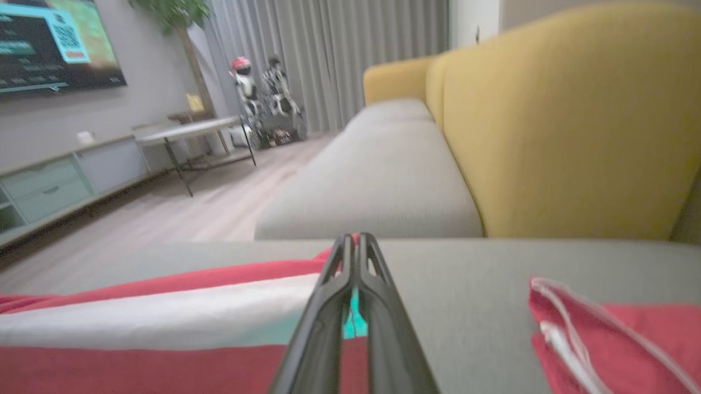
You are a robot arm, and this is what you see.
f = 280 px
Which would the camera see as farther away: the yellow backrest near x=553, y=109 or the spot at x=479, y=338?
the yellow backrest near x=553, y=109
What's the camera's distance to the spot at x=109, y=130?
234 cm
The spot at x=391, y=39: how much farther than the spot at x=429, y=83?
118 cm
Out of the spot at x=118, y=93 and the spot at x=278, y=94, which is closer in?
the spot at x=118, y=93
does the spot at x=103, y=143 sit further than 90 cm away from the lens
yes
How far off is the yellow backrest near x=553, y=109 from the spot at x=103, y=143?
264 cm
